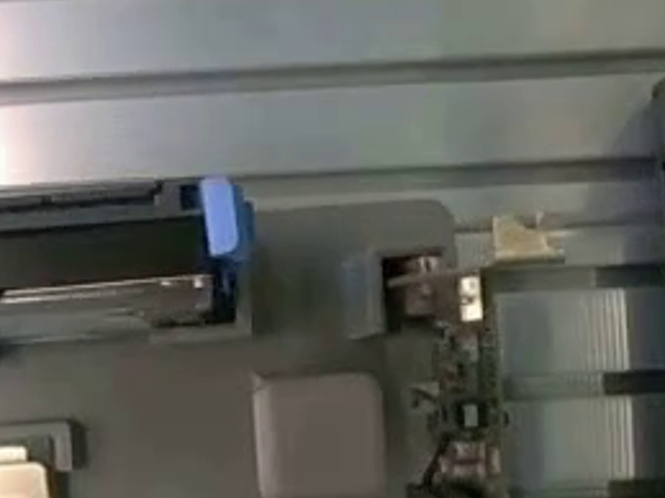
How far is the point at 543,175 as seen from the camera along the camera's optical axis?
1.300 feet

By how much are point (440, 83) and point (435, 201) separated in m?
0.046

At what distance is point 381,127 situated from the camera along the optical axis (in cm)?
39.1

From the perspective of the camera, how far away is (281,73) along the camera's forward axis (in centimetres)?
39.2

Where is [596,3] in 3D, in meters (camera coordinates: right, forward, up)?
(0.097, 0.407, 0.091)

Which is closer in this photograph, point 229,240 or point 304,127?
point 229,240

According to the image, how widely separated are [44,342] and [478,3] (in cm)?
20.6

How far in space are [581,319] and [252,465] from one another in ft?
0.440

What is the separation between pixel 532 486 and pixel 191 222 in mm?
214

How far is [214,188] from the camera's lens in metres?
0.212

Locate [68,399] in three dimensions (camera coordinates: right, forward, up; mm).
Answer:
(-96, 355, -54)

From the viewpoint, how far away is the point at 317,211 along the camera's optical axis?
37.8cm

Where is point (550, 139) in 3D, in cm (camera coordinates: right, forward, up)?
(8.0, 39.8, 4.0)

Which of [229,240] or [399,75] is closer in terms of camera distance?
[229,240]

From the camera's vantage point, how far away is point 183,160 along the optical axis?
14.99 inches

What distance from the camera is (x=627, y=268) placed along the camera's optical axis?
0.396 metres

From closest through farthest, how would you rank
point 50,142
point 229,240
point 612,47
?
point 229,240
point 50,142
point 612,47

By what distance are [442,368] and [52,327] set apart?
127mm

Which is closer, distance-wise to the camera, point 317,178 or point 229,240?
point 229,240

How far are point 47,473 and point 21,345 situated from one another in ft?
0.158

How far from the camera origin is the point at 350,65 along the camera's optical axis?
394 mm

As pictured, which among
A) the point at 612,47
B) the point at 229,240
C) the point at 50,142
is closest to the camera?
the point at 229,240

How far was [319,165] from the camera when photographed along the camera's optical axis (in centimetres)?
38.6
